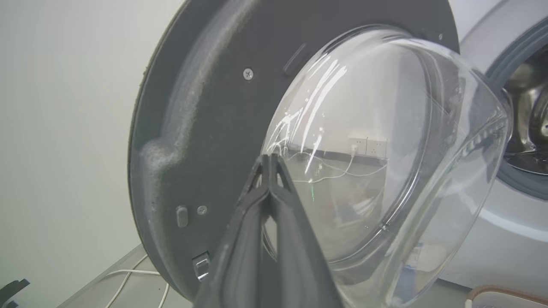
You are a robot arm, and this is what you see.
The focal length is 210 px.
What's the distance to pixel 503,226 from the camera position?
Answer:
~39.6 centimetres
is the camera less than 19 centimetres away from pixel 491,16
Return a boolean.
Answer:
false
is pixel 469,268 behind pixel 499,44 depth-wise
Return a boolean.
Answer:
true
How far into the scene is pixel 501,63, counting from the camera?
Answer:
~32.2 centimetres
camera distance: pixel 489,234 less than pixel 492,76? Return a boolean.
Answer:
false
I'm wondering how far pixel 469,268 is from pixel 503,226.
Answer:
~14.5 centimetres
